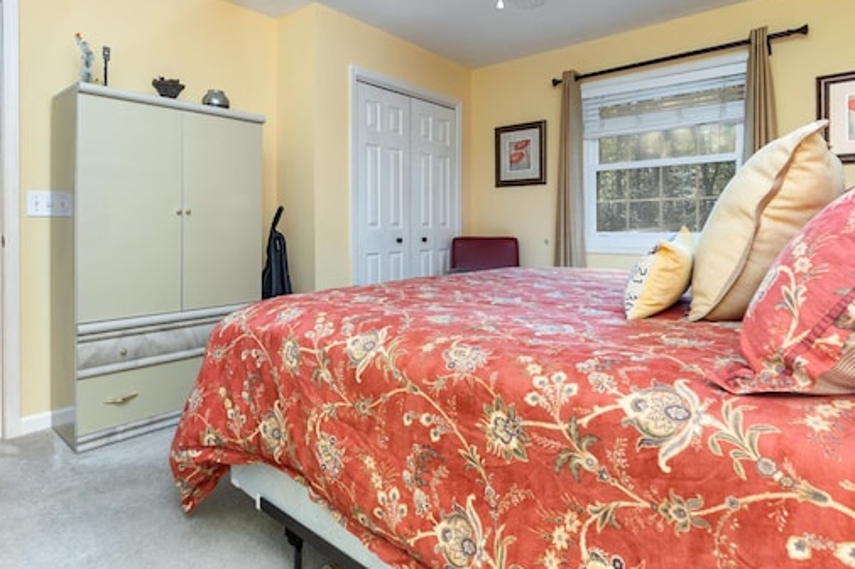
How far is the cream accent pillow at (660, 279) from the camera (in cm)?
129.8
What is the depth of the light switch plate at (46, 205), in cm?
256.4
